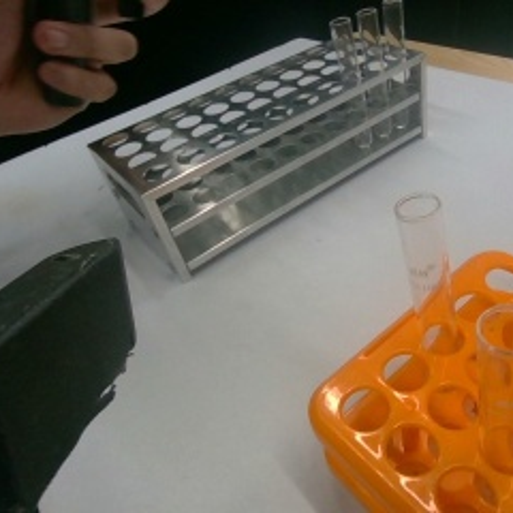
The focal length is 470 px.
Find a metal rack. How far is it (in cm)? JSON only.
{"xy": [212, 167], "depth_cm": 28.7}
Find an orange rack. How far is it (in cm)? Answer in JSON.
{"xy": [394, 407], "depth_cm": 17.1}
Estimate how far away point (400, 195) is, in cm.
35.0
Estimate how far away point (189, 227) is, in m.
0.295
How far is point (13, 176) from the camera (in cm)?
47.4
